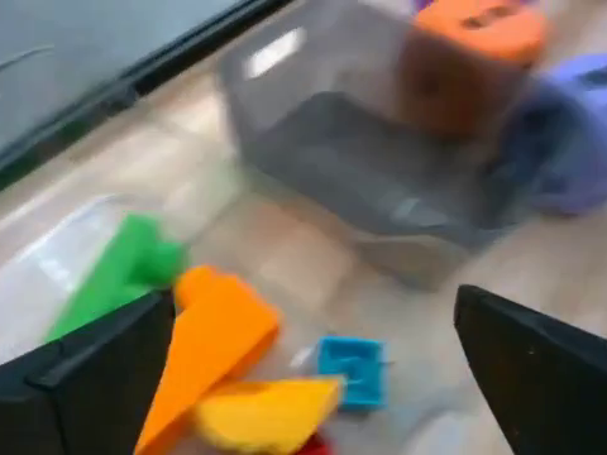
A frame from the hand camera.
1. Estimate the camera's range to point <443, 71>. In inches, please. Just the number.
11.6
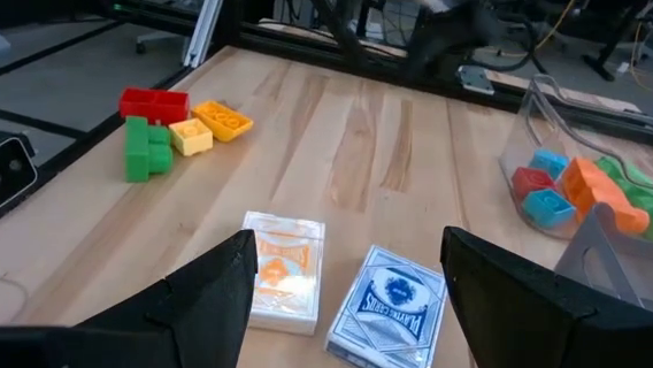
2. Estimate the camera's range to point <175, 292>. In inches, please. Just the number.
2.7
